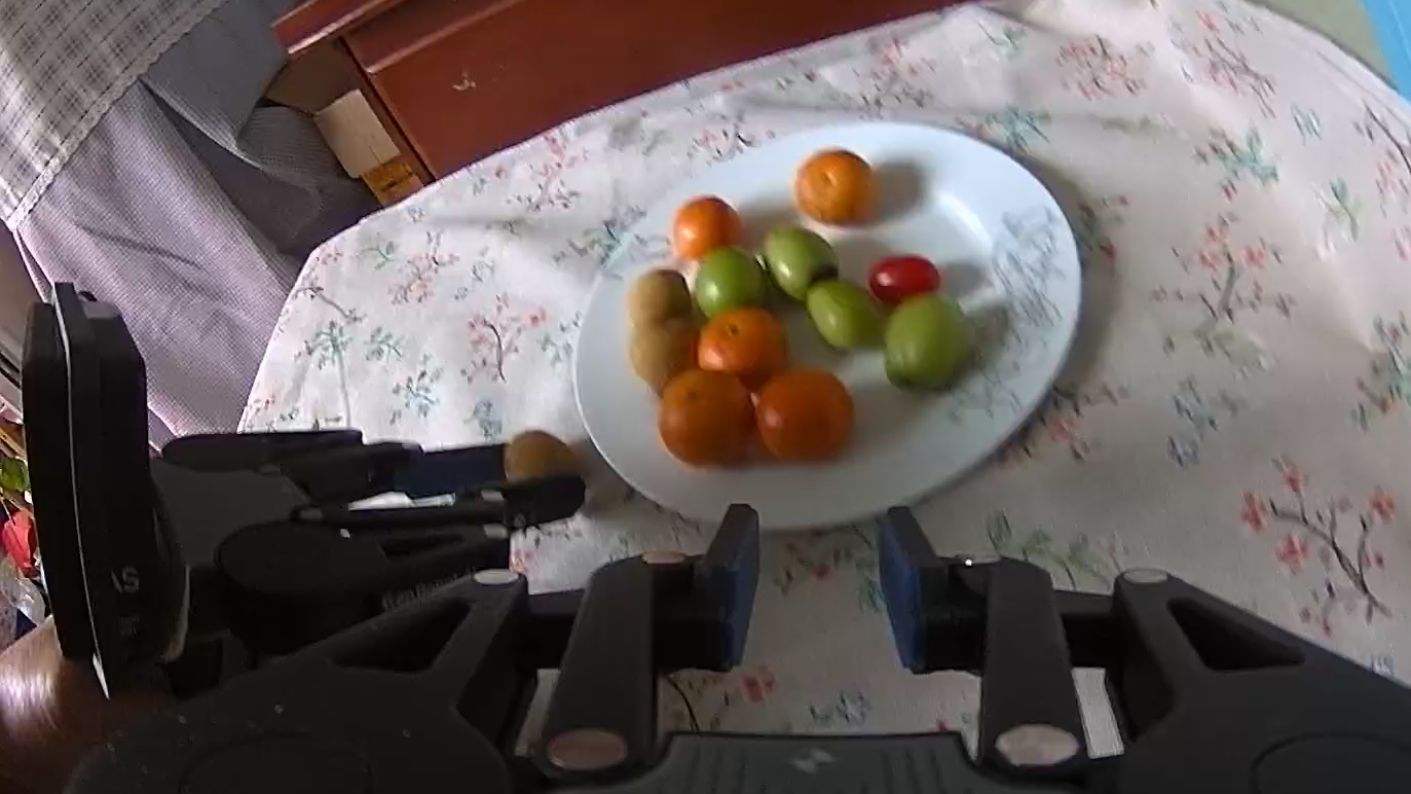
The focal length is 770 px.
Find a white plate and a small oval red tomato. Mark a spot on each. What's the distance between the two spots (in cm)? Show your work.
White plate: pixel (955, 202), depth ≈ 31.6 cm
Small oval red tomato: pixel (898, 277), depth ≈ 28.0 cm
Difference in the image plane ≈ 4.6 cm
Depth difference = 31.6 − 28.0 = 3.6 cm
Straight-line distance = √(difference in the image plane² + depth difference²) = √(4.6² + 3.6²) = 5.8 cm
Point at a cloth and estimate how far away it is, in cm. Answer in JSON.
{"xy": [1348, 392], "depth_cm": 21.3}
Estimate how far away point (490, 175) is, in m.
0.45
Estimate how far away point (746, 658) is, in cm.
22.2
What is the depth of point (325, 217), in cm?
58.3
